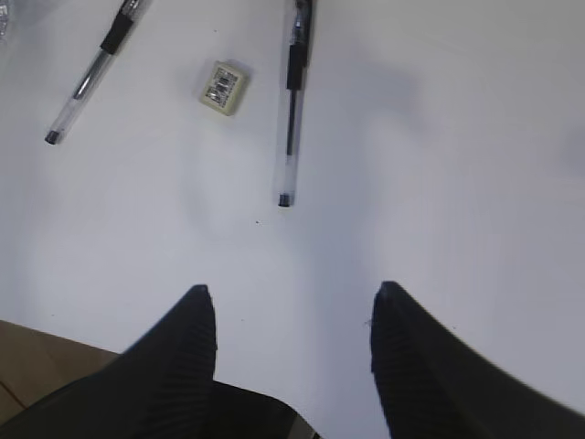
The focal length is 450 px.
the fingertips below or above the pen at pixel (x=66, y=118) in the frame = below
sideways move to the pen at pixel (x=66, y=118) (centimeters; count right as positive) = -17
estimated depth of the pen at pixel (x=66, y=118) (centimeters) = 35
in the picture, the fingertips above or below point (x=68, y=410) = above
